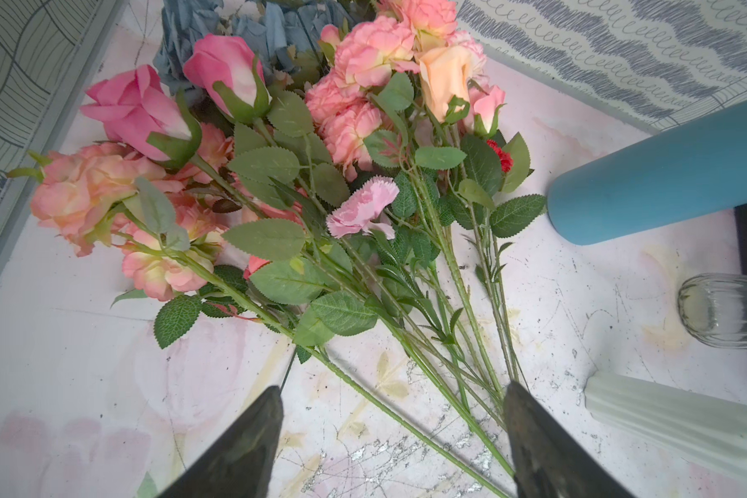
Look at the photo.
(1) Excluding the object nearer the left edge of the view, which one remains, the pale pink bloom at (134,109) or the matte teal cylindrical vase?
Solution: the matte teal cylindrical vase
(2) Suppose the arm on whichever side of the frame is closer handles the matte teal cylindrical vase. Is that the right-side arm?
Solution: yes
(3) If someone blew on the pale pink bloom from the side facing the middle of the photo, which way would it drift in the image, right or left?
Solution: left
